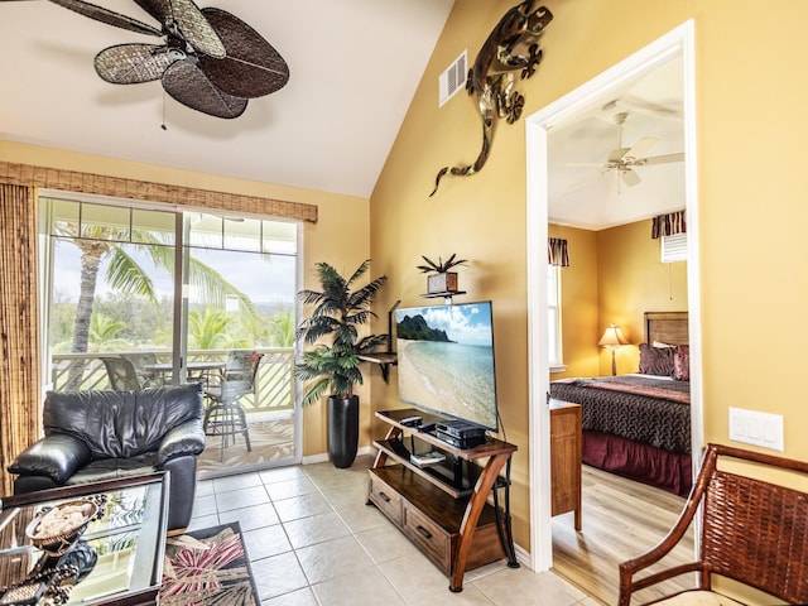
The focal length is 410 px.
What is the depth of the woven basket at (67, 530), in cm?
165.7
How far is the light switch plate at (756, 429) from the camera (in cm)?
139.7
